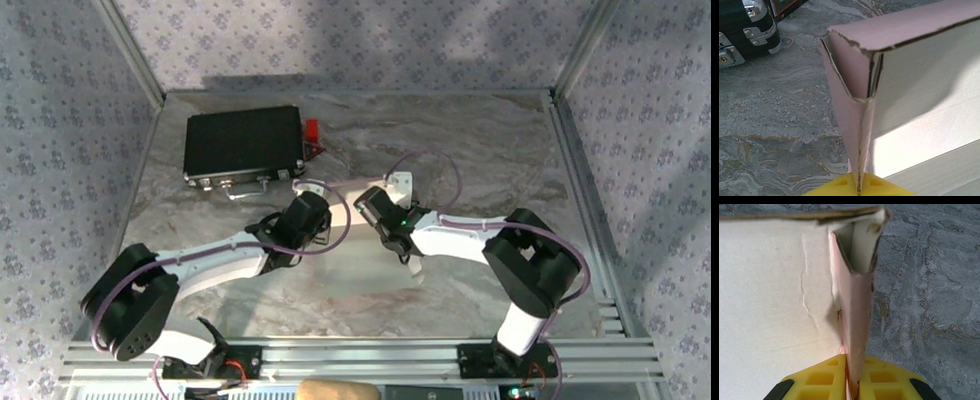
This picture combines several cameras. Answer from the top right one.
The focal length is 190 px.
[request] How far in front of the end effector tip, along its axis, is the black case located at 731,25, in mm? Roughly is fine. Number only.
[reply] 101
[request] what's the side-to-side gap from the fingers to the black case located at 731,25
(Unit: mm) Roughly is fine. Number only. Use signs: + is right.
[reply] -104
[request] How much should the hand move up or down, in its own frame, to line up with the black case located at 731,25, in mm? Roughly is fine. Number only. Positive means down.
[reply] -70
